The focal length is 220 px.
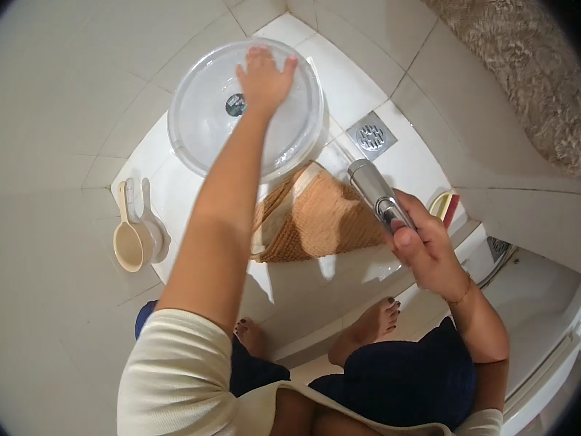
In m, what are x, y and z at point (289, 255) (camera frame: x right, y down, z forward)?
(-0.002, 0.091, 0.539)

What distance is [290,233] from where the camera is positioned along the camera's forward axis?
0.51 meters

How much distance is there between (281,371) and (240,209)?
1.284ft

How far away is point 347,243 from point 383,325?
229 millimetres

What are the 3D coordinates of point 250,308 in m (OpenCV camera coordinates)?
(-0.118, 0.272, 0.627)

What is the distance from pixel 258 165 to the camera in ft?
0.95

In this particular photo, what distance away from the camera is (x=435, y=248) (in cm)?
17.0

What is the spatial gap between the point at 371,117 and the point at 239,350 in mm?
649

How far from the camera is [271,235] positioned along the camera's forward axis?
1.760 feet

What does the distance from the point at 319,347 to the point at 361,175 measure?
1.700ft

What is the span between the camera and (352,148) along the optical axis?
0.54 meters

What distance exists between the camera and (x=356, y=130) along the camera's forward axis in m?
0.54

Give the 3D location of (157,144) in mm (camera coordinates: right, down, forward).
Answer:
(-433, -245, 610)

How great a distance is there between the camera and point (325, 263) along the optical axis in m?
0.58

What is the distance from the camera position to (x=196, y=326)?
0.478 feet

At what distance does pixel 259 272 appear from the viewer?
605 millimetres
